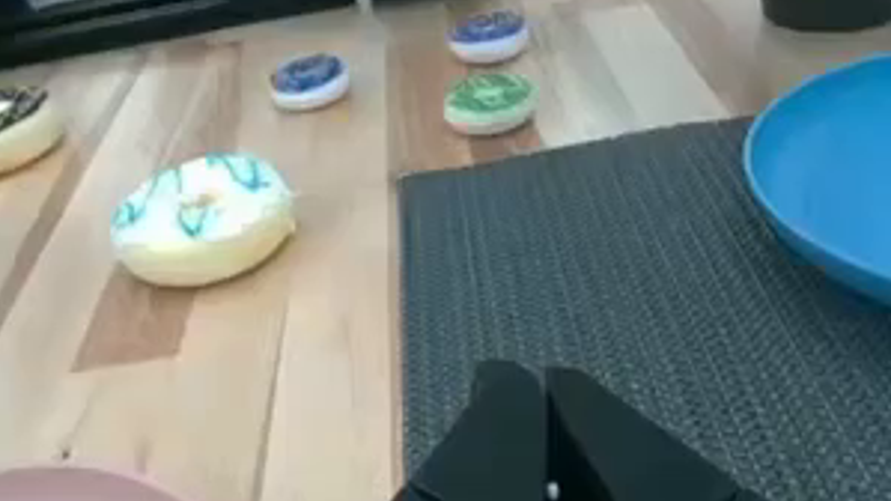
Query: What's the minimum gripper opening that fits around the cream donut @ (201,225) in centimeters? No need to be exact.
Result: Approx. 8 cm
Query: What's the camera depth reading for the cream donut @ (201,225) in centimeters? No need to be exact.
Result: Approx. 42 cm
